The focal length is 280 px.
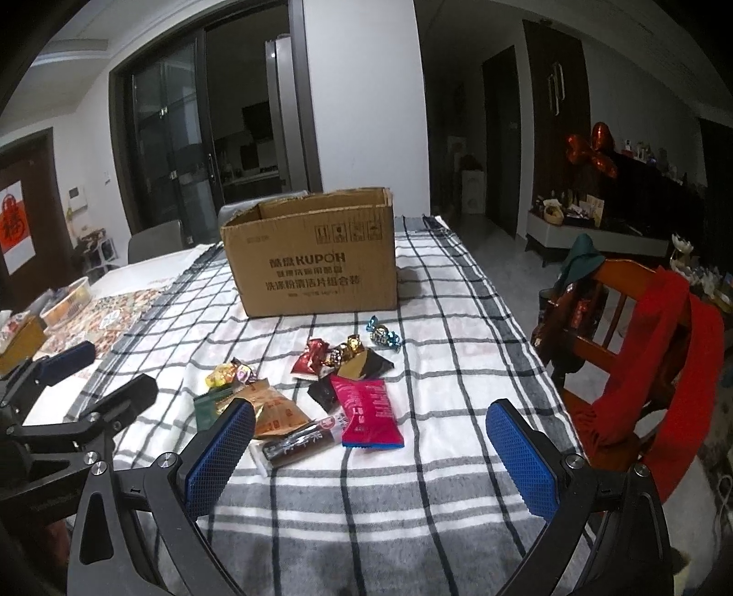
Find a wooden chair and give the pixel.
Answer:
(610, 322)

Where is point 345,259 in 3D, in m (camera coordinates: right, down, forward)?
(-0.027, -0.049, 0.356)

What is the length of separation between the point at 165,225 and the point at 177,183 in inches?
38.22

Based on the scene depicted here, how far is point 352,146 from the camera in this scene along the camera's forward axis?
4.451 ft

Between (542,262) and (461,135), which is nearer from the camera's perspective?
(542,262)

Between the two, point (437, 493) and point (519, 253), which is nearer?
point (437, 493)

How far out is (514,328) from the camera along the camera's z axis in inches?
12.95

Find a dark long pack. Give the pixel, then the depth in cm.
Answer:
[297, 442], 21.3 cm

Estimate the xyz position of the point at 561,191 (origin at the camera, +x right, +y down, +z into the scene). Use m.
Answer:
(1.747, -0.998, 1.986)

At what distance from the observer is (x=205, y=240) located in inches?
69.15

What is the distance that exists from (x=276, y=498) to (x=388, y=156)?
152.3 centimetres

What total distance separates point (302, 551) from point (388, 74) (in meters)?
1.68

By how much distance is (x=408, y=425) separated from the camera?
0.768 ft

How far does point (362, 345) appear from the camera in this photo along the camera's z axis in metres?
0.33

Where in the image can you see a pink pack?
[368,410]

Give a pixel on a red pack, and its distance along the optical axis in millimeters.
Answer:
[311,357], 304 millimeters

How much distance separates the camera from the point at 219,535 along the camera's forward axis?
14.3cm

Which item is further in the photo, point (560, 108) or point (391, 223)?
point (560, 108)

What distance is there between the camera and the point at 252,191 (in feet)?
10.79

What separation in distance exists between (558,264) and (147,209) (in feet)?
11.17

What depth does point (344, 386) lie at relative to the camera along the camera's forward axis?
0.24 metres
